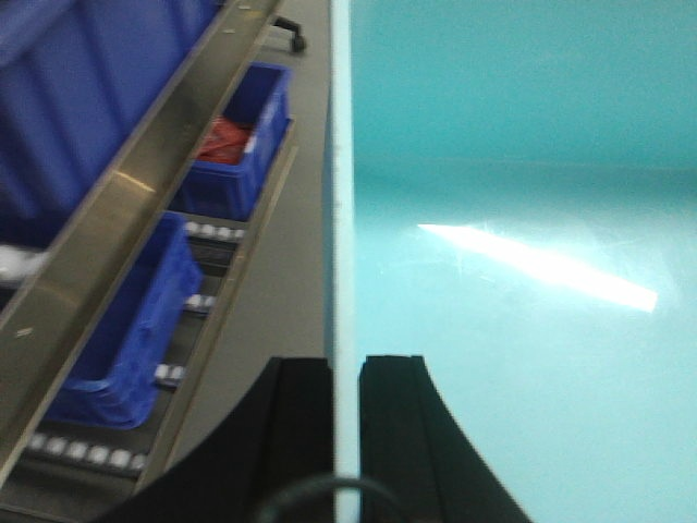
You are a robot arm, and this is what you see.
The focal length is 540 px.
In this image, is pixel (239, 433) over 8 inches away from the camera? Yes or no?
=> No.
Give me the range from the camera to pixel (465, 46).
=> 0.231 metres.
